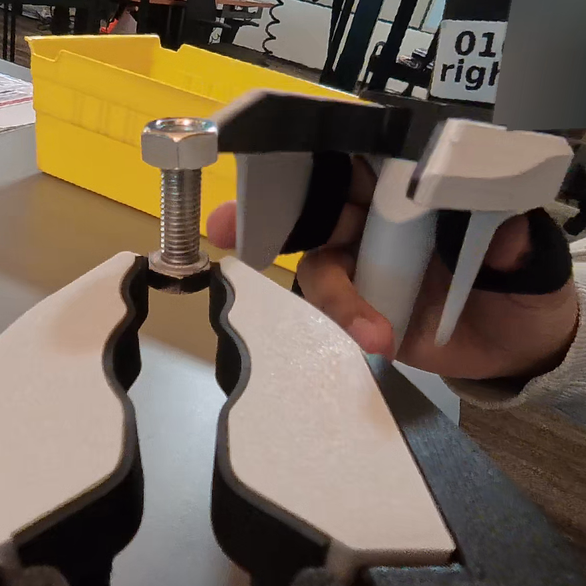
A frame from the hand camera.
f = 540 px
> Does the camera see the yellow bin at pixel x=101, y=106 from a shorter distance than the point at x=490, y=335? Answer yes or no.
No
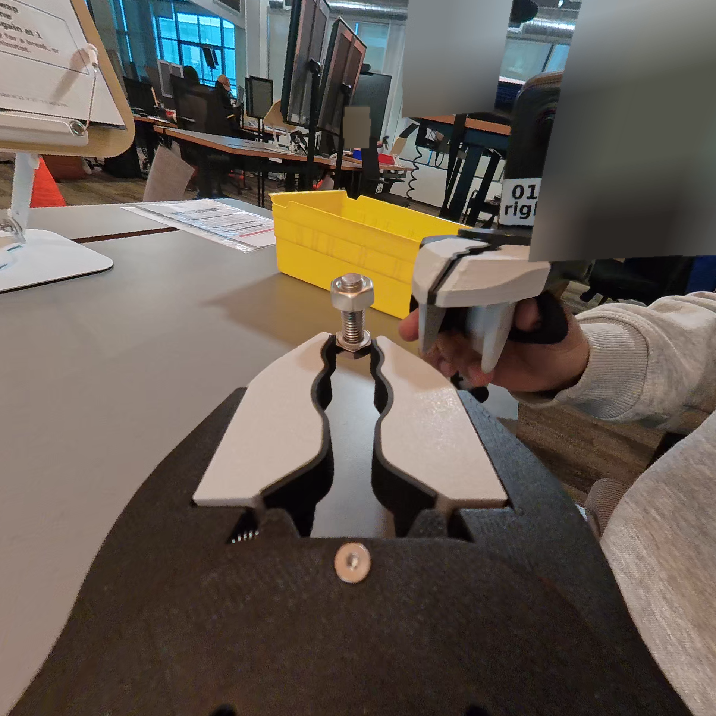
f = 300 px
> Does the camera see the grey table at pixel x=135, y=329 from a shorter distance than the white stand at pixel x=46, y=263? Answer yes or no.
Yes
